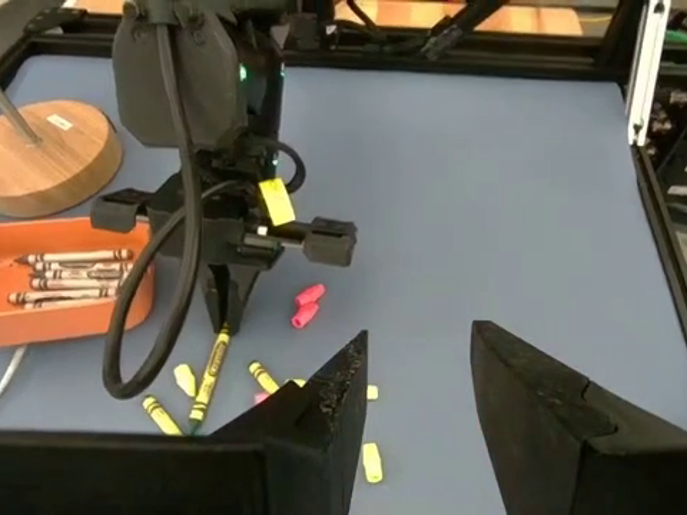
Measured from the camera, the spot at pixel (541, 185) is 44 centimeters away.
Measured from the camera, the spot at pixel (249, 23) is 25 centimeters away.
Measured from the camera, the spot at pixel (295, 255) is 41 centimeters away.
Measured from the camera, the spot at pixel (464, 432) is 32 centimeters away.
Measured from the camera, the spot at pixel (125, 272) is 39 centimeters away.
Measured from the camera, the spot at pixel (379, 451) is 31 centimeters away.
